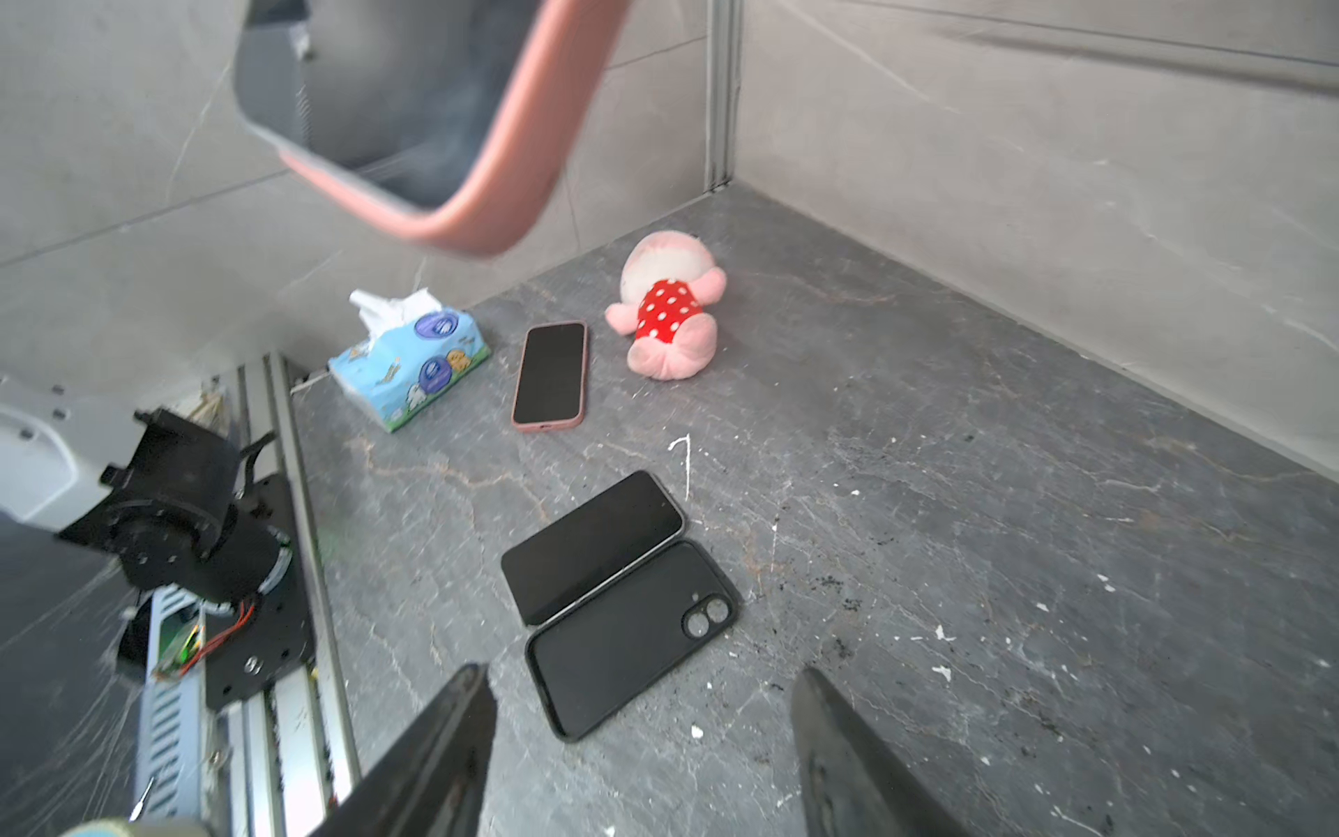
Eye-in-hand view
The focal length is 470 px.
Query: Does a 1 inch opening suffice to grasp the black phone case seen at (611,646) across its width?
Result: no
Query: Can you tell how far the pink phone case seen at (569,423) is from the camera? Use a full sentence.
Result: The distance from the camera to the pink phone case seen at (569,423) comes out to 18.3 inches.
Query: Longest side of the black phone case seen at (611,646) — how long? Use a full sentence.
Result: At full length, the black phone case seen at (611,646) measures close to 6.0 inches.
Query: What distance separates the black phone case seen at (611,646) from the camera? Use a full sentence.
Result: The black phone case seen at (611,646) sits 13.3 inches from the camera.
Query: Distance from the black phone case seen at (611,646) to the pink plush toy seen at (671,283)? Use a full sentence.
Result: The black phone case seen at (611,646) lies at a distance from the pink plush toy seen at (671,283) of about 13.0 inches.
